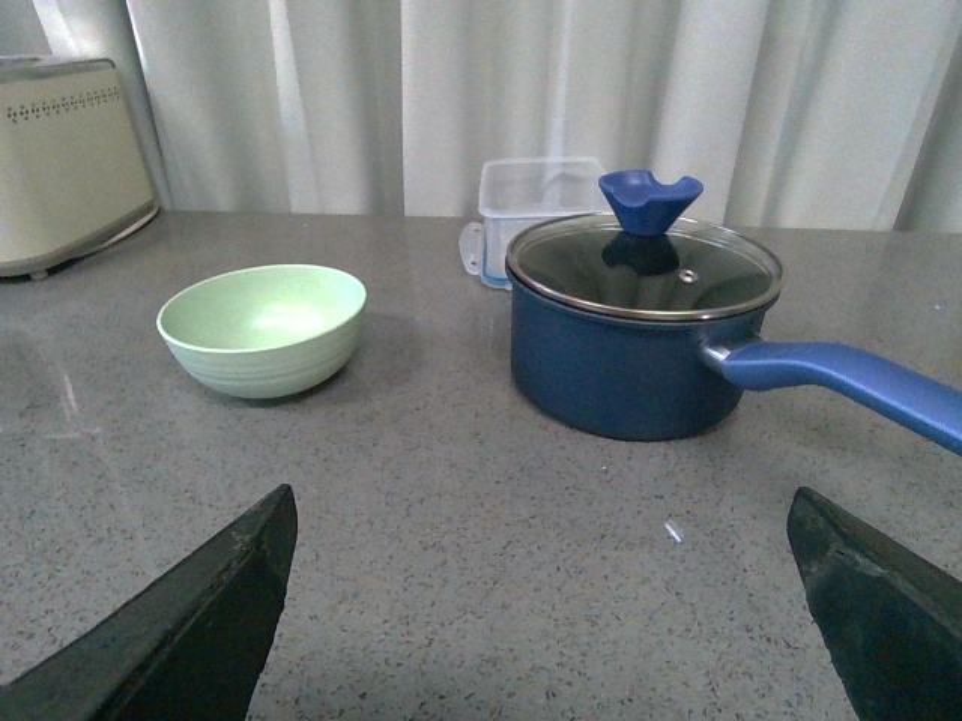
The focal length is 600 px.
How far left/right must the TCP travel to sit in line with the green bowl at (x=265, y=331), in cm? 17.6 cm left, roughly.
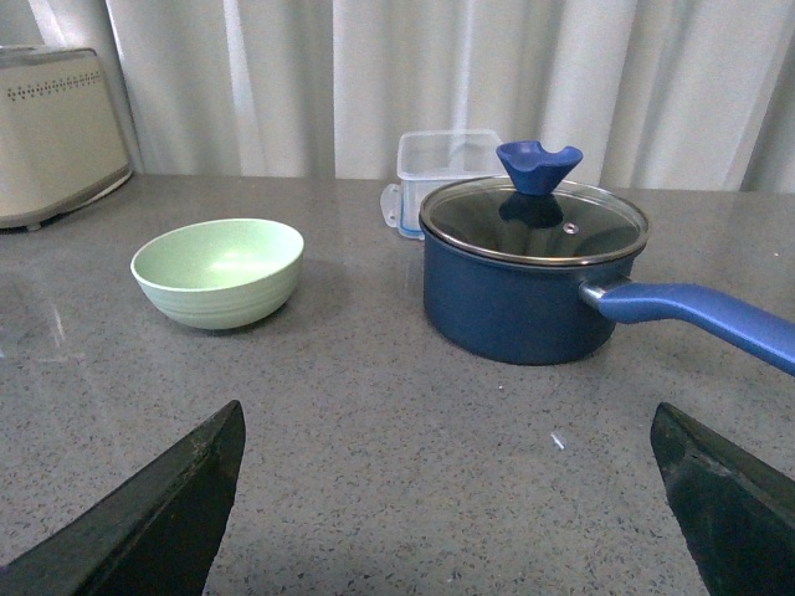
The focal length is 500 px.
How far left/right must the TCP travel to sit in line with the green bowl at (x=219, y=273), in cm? 17.6 cm left, roughly.
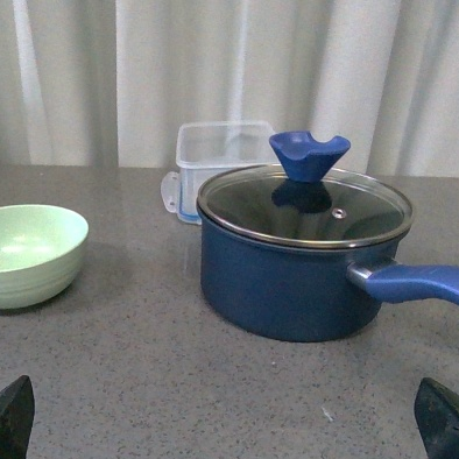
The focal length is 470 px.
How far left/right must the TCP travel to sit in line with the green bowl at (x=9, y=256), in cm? 17.6 cm left, roughly.
